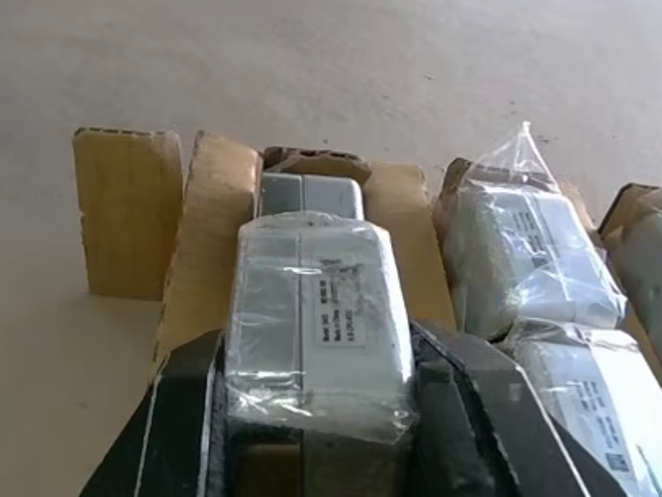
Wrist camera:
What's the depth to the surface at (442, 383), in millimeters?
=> 76 millimetres
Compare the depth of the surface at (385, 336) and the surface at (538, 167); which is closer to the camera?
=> The surface at (385, 336)
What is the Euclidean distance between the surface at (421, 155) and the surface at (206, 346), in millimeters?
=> 173 millimetres
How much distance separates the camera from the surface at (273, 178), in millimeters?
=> 131 millimetres
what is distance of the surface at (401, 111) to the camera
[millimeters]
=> 261 millimetres
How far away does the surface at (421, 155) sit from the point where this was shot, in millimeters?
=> 242 millimetres
